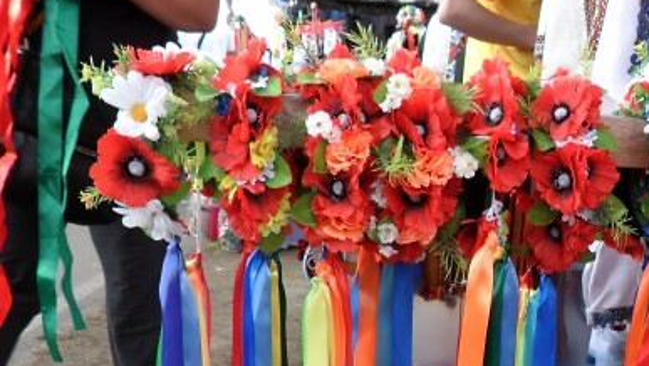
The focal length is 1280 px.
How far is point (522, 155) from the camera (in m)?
1.160
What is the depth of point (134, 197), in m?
1.121
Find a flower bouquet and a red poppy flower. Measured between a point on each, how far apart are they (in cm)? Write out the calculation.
Flower bouquet: at (378, 153), depth ≈ 115.4 cm
Red poppy flower: at (574, 177), depth ≈ 116.8 cm
Difference in the image plane ≈ 18.0 cm
Depth difference = 116.8 - 115.4 = 1.4 cm
Total distance = sqrt(difference in the image plane^2 + depth difference^2) = sqrt(18.0^2 + 1.4^2) = 18.1 cm
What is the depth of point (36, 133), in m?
1.324
